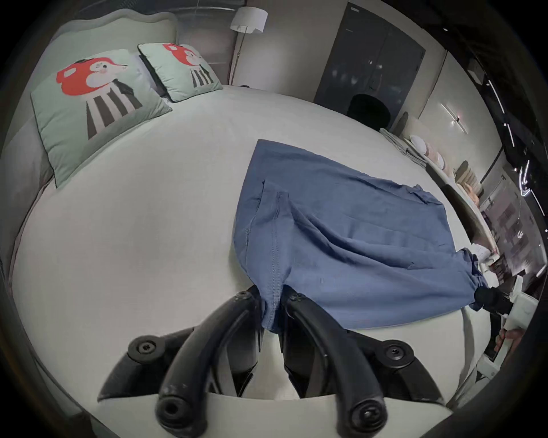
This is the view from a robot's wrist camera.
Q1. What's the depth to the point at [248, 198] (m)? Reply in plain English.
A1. Seen from the camera, the point at [248, 198] lies at a depth of 0.204 m.

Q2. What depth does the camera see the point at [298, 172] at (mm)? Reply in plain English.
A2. Relative to the camera, the point at [298, 172] sits at a depth of 263 mm.

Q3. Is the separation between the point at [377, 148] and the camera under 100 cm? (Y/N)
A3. Y.

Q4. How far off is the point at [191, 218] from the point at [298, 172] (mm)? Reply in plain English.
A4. The distance separating the point at [298, 172] and the point at [191, 218] is roughly 181 mm.

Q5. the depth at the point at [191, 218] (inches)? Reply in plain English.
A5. Relative to the camera, the point at [191, 218] sits at a depth of 7.0 in.

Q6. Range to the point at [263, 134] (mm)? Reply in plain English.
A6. From where the picture was taken, the point at [263, 134] is about 353 mm away.

